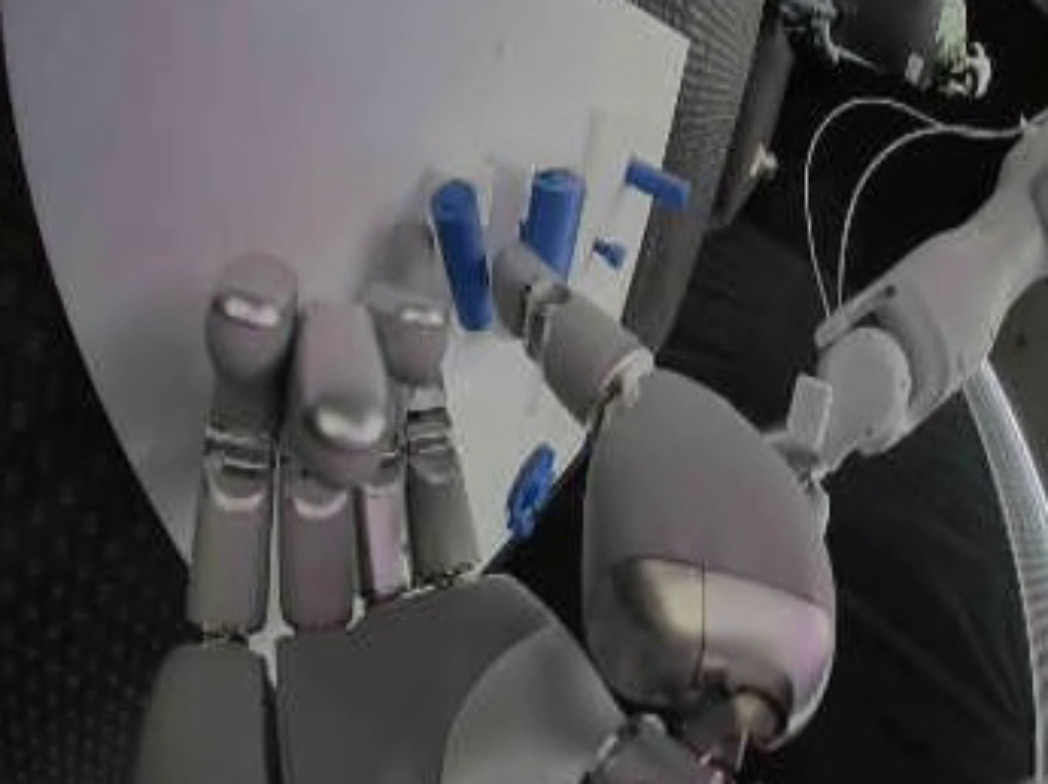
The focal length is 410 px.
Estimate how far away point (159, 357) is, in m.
0.086
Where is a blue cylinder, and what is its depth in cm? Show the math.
Location: (454, 208)
Opposite edges: (450, 184), (474, 328)
Size in pixels = √((474 − 450)² + (328 − 184)²) = 146 px
Physical size ≈ 4.8 cm
Depth = focal length × physical size / size in pixels = 410 × 4.8 / 146 = 13.5 cm
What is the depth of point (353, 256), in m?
0.125
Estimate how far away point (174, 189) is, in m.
0.076
